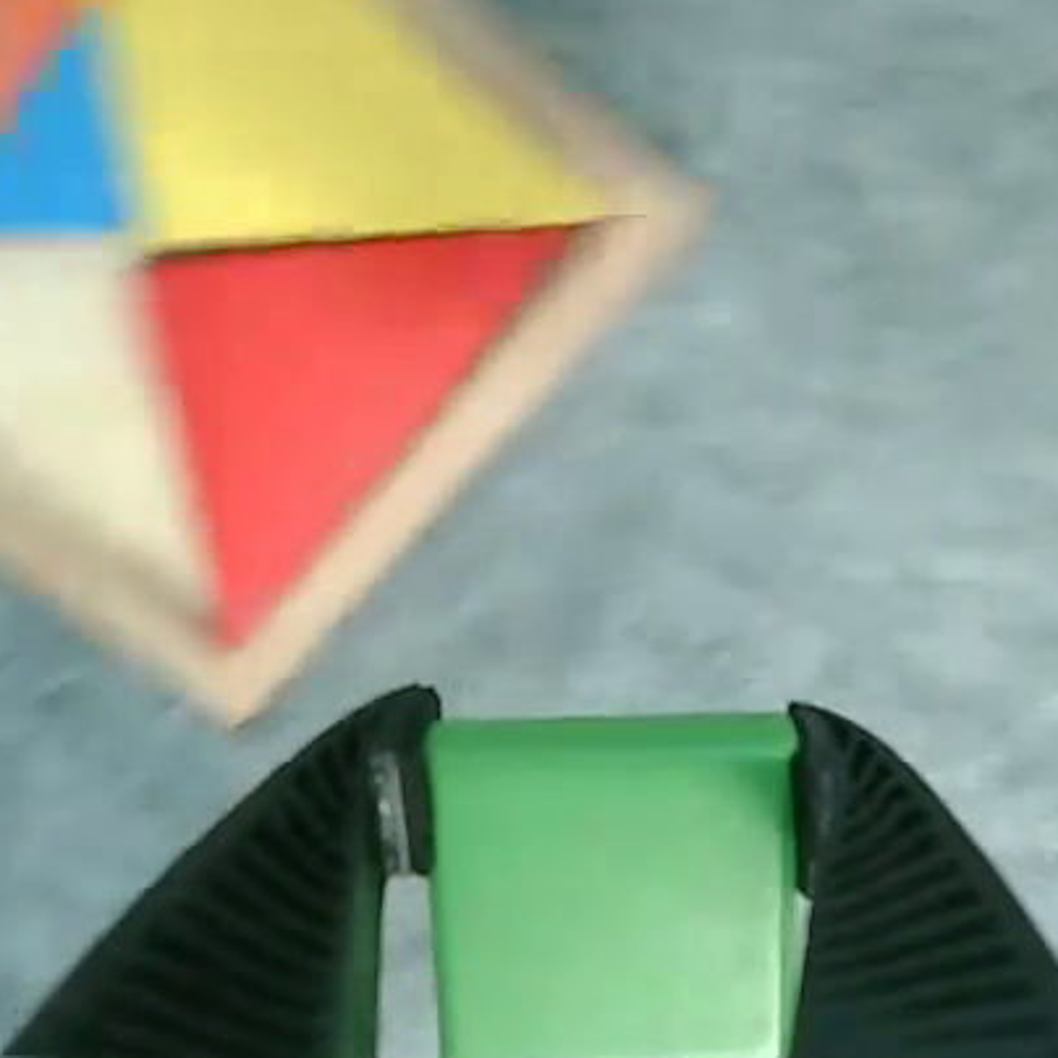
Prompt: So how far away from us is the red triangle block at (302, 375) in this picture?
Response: 19.0 cm.

